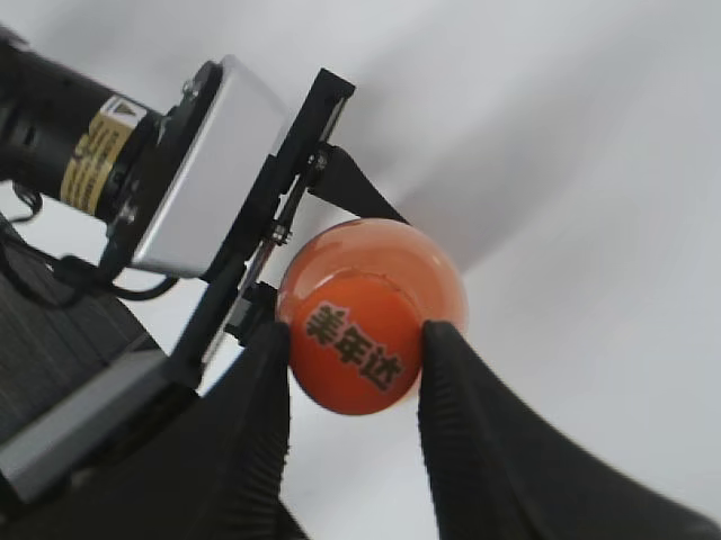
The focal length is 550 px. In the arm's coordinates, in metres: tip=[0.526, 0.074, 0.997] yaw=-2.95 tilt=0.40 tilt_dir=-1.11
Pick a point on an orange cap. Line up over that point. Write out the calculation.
Orange cap: at (355, 350)
Going straight down, the gripper lands at: (357, 365)
Gap right in the image ≈ 0.001 m
Gap up in the image ≈ 0.006 m
Image right, in the arm's axes = (cos(yaw), sin(yaw)) = (cos(-2.95), sin(-2.95)) = (-0.982, -0.190)
Image up, in the arm's axes = (-sin(yaw), cos(yaw)) = (0.190, -0.982)
Move = gap right × image right + gap up × image up = 0.001 × (-0.982, -0.190) + 0.006 × (0.190, -0.982) = (0.000, -0.006) m
New position = tip + move = (0.526, 0.074) + (0.000, -0.006) = (0.526, 0.068) m
Distance to move = √(0.000² + (-0.006)²) = 0.006 m
Lined up before moving (within 0.02 m)? 0.006 < 0.02, so yes
